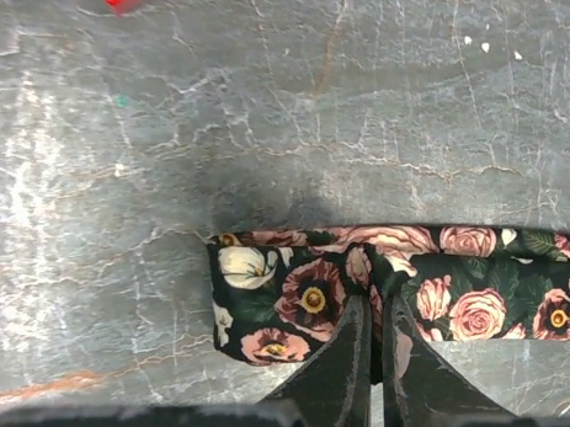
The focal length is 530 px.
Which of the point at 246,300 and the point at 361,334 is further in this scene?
the point at 246,300

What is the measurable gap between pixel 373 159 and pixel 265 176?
3.6 cm

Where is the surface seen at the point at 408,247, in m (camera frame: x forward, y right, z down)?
(0.177, 0.042, 0.012)

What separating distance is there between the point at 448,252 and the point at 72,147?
12.0cm

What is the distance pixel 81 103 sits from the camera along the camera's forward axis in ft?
0.50

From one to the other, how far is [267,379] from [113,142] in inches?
3.52

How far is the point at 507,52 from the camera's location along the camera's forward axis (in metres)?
0.17

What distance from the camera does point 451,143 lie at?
0.18 meters

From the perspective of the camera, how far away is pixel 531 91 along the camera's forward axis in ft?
0.59

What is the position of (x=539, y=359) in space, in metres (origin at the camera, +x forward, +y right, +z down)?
(0.208, 0.108, 0.062)

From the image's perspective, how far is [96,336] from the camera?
167mm

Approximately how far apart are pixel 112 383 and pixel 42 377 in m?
0.02

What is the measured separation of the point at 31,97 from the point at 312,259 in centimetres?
8.5

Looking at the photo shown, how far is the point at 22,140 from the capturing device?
0.15 meters

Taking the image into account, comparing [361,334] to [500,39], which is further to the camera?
[500,39]

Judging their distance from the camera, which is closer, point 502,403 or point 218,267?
point 218,267

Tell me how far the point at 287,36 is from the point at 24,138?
0.07 m

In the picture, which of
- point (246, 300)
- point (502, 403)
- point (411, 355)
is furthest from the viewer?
point (502, 403)

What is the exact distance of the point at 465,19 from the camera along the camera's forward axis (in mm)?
170

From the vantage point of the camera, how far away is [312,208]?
0.567 ft

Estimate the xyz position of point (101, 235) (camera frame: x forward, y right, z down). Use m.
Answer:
(0.162, -0.050, 0.007)

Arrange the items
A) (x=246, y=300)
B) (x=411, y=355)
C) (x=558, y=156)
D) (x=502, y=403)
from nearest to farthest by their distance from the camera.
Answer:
(x=411, y=355), (x=246, y=300), (x=558, y=156), (x=502, y=403)

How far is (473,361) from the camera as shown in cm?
20.1
